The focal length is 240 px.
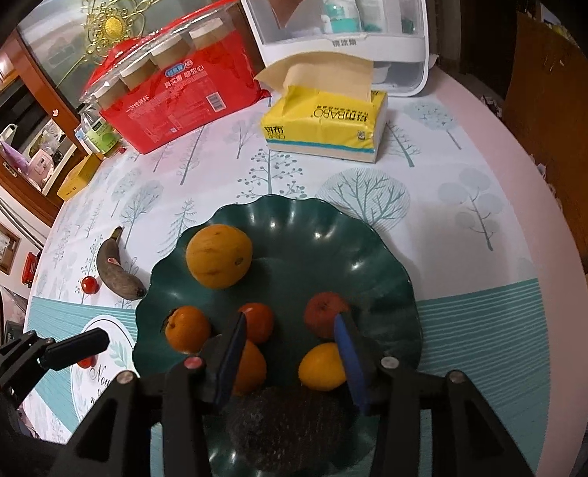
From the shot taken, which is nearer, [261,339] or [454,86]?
[261,339]

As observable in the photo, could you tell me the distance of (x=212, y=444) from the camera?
122 millimetres

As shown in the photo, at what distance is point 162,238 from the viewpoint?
0.259 metres

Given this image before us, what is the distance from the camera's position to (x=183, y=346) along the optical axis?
0.153 m

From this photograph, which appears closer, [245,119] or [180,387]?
[180,387]

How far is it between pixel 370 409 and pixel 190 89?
435mm

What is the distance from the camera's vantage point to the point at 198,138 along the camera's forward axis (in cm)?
36.1

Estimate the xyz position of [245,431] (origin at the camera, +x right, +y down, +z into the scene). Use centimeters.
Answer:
(-2.6, 10.4, 9.6)

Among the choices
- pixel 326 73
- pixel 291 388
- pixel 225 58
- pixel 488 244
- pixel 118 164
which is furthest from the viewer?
pixel 118 164

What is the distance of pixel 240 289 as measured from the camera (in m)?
0.193

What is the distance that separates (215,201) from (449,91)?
1.400ft

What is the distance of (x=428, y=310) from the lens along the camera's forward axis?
154mm

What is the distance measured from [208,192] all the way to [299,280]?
6.66 inches

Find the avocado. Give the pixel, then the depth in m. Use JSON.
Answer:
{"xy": [286, 427], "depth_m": 0.094}

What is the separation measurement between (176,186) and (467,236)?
1.171ft

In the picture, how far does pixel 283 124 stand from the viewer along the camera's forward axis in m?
0.240

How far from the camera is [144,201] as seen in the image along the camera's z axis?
314mm

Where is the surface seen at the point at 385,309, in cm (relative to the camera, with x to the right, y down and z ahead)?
(6.1, 4.6, 14.5)
